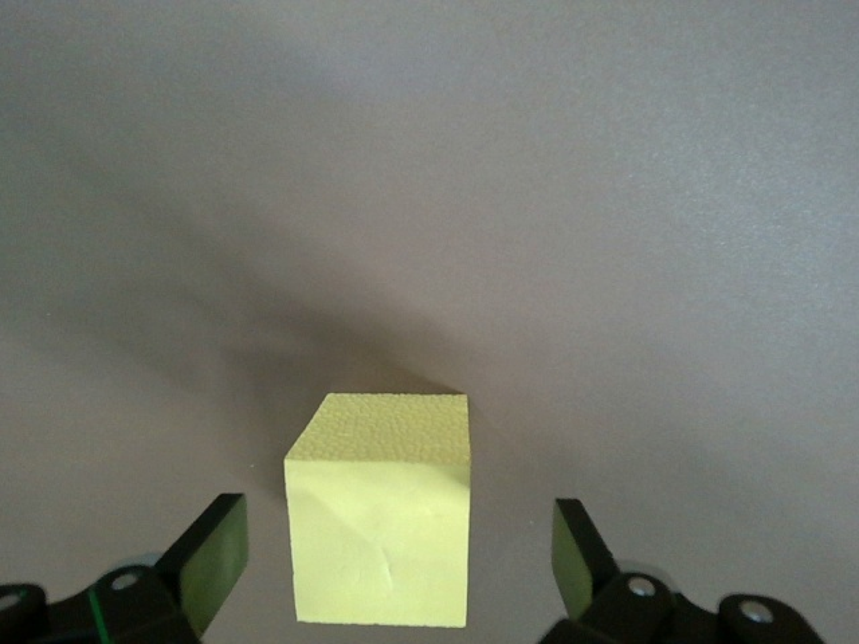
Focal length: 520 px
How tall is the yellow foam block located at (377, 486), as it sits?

6 cm

